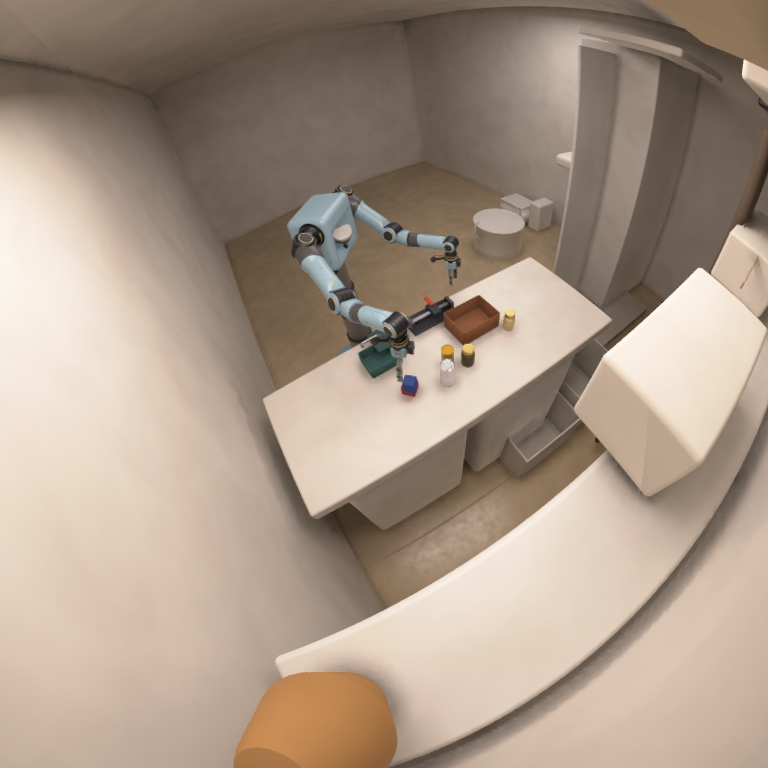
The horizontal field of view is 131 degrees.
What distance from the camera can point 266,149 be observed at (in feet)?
12.39

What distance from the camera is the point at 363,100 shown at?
380.8 centimetres

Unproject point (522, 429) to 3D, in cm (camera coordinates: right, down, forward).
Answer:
(83.6, 27.5, 190.3)

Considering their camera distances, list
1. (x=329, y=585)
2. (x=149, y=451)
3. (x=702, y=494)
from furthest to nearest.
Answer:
(x=329, y=585) → (x=149, y=451) → (x=702, y=494)

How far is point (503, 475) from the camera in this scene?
2.04m

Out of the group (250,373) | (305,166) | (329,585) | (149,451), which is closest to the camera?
(149,451)

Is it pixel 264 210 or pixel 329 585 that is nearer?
pixel 329 585

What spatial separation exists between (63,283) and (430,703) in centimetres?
101.6

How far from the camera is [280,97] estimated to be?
10.740 ft

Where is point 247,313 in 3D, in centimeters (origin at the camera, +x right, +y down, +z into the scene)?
(-148.7, -76.8, 340.9)

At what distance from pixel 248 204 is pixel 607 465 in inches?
208.69

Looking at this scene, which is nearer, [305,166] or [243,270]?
[243,270]

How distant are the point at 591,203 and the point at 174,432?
281.1cm

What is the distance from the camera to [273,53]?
2717mm

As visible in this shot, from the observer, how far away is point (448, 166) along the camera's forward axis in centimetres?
458.9

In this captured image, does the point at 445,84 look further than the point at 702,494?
Yes

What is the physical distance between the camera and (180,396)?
33.96 inches

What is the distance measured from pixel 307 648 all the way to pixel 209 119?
518.6 centimetres

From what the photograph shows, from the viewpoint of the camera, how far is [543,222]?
331.5 cm

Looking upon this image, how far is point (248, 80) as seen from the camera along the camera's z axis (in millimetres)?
2878

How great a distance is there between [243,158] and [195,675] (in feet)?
17.18

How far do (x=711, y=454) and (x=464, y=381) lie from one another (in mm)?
1025

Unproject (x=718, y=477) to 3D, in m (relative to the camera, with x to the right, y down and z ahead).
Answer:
(0.668, 0.187, 0.415)
